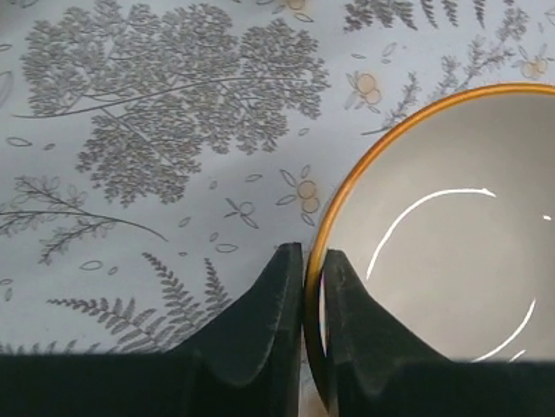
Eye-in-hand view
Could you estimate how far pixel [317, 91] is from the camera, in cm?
26.3 cm.

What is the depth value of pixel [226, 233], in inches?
10.3 in.

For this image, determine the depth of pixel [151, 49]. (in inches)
9.3 in.

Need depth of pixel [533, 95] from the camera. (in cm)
14.2 cm.

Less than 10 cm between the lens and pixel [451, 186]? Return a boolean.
False

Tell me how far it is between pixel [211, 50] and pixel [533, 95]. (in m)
0.148 m.

